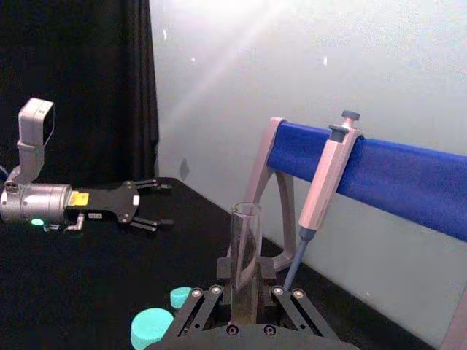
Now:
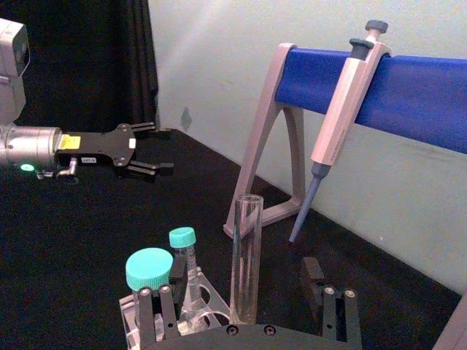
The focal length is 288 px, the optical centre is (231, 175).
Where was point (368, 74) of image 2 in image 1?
[345, 153]
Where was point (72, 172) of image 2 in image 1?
[79, 227]
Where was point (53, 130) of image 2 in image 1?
[65, 187]
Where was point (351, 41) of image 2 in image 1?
[330, 126]
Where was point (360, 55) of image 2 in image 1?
[337, 138]
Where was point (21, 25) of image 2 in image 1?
[51, 104]
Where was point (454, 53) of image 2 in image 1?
[419, 133]
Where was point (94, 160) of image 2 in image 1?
[100, 216]
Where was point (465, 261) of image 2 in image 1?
[446, 321]
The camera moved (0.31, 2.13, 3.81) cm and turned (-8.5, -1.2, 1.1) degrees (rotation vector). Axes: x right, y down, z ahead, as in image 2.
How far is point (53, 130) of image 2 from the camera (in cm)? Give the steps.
In image 1: (65, 187)
Lens distortion: small
With the camera's turn undone = (65, 187) rotated by (8.5, 1.2, -1.1) degrees = (72, 147)
Shift in x = 72 - 53 = 19 px
Pixels from centre = 72 - 231 = -159 px
Depth = (focal length * move right - pixels from centre * move ahead) / shift = (288 * 0.31 - (-159) * 3.81) / 19 = (89.28 - (-605.79)) / 19 = 695.07 / 19 = 36.6 cm
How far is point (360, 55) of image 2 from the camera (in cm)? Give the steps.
In image 1: (337, 138)
Lens distortion: small
With the camera's turn undone = (337, 138) rotated by (8.5, 1.2, -1.1) degrees = (346, 91)
Shift in y = 91 - 55 = 36 px
Pixels from centre = 91 - 175 = -84 px
Depth = (focal length * move down - pixels from centre * move ahead) / shift = (288 * 2.13 - (-84) * 3.81) / 36 = (613.44 - (-320.04)) / 36 = 933.48 / 36 = 25.9 cm
